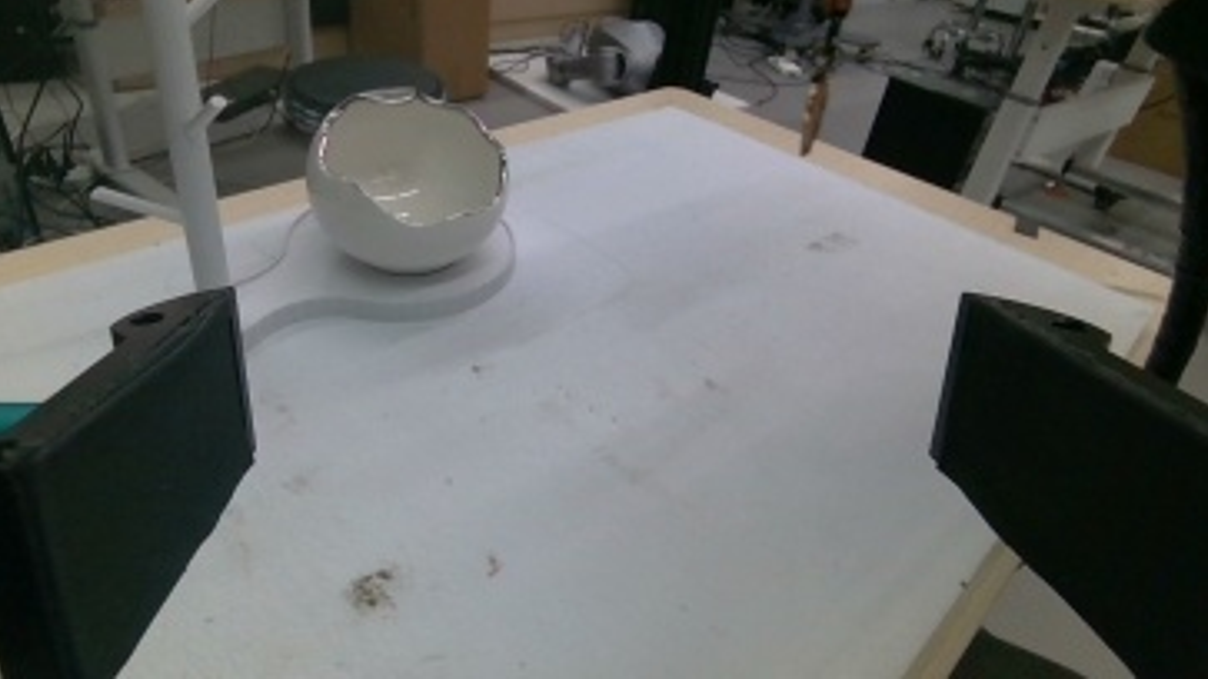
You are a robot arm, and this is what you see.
I need the width of the bowl at (407,171). Roughly is fine.
Answer: About 5 inches.
How far away does the bowl at (407,171) sit from the point where this was shot? Roughly is fine.
Answer: About 21 inches.
